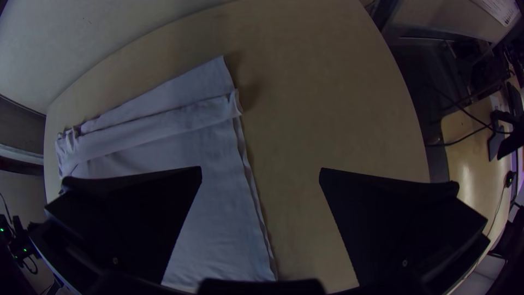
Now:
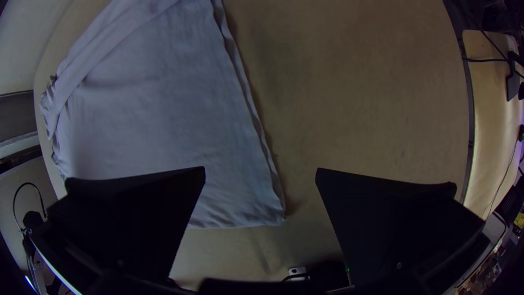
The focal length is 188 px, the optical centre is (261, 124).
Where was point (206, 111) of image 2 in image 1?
[227, 214]
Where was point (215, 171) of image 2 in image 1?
[228, 253]
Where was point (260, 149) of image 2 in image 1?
[263, 243]
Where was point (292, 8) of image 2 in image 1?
[294, 148]
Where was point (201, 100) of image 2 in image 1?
[224, 206]
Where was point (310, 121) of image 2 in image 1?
[298, 226]
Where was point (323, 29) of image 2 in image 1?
[314, 165]
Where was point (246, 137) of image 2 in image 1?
[254, 235]
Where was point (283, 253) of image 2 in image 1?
out of view
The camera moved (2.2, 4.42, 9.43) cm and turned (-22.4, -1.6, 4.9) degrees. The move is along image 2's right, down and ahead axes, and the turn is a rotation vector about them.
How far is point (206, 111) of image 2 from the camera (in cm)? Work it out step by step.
Same point in image 1: (227, 214)
Lens distortion: too large to triangulate
Estimated depth ≈ 19.0 cm
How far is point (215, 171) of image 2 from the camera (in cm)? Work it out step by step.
Same point in image 1: (228, 253)
Lens distortion: too large to triangulate
Estimated depth ≈ 20.1 cm
